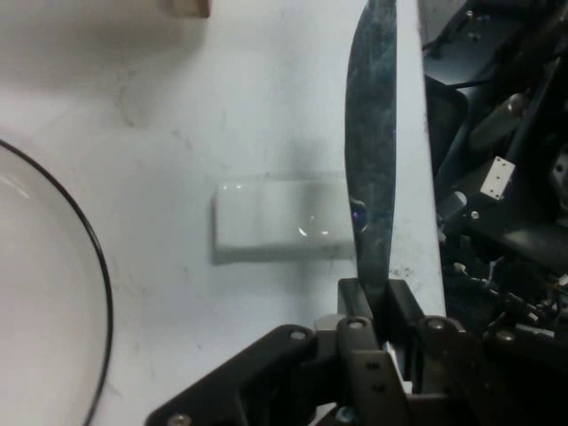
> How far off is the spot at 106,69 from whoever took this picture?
Roughly 26.3 cm.
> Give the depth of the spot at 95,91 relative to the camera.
26.1 cm or so.
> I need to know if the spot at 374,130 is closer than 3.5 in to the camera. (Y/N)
N
